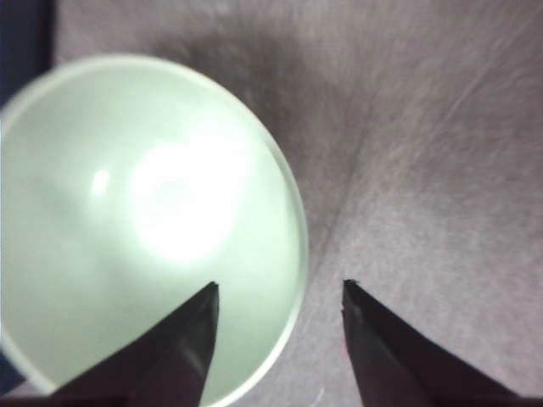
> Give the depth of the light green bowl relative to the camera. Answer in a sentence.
The camera is 19.8 centimeters from the light green bowl.
